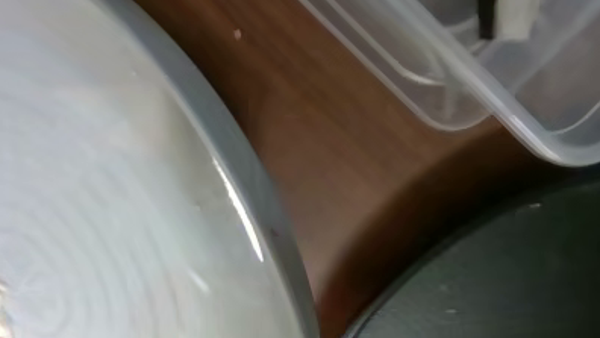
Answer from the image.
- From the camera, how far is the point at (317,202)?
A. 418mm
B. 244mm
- B
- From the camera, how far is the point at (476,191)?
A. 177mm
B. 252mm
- B
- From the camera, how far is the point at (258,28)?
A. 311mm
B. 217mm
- B
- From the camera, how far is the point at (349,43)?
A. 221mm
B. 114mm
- A
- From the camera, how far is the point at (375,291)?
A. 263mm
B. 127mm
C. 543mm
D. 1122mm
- A
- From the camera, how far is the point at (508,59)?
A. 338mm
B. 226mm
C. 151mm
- B
